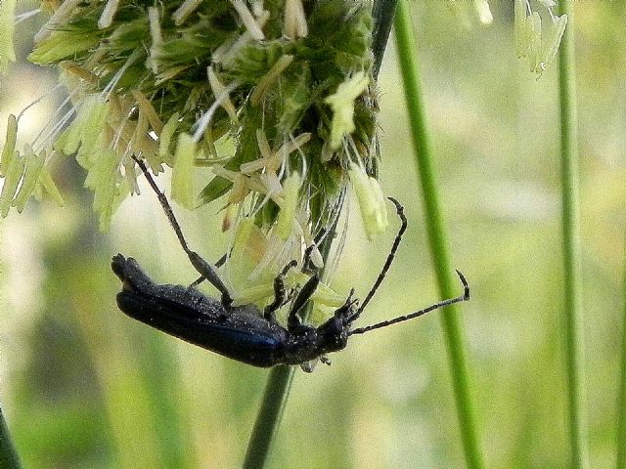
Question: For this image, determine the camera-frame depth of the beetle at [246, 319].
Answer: around 45 mm

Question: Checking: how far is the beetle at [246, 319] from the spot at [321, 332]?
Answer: around 3 mm

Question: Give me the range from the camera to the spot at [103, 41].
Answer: around 41 mm

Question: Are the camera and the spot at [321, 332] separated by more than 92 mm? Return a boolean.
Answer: false

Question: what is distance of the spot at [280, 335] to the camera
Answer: around 45 mm

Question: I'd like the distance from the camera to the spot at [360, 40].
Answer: around 38 mm

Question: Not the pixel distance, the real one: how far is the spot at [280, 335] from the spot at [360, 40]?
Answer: around 12 mm

